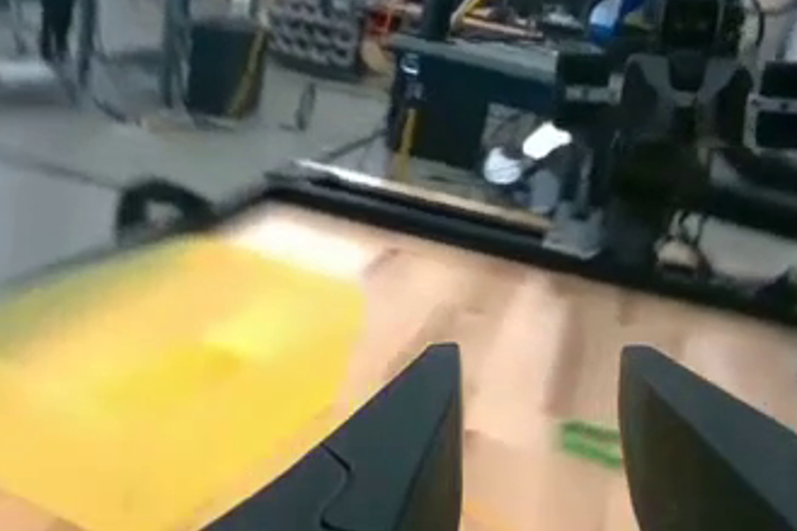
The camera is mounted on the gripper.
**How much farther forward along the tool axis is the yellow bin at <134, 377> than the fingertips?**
0.225 m

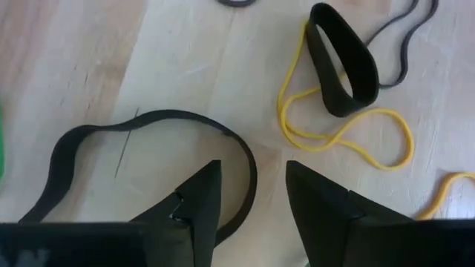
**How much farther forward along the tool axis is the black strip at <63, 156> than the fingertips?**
0.008 m

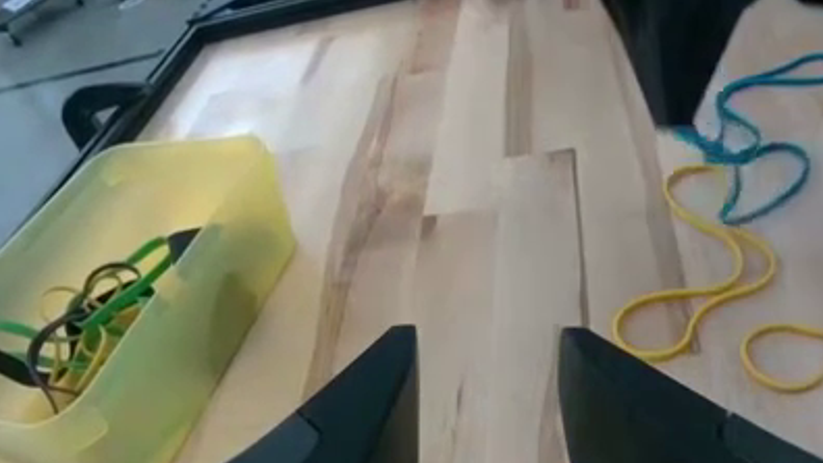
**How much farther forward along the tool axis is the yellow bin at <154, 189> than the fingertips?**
0.298 m

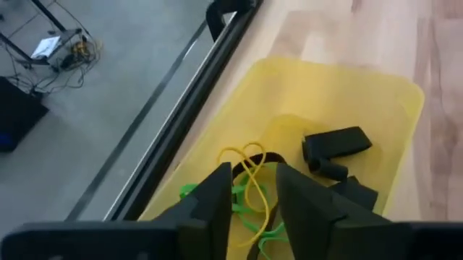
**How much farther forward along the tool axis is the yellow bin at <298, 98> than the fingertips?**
0.119 m

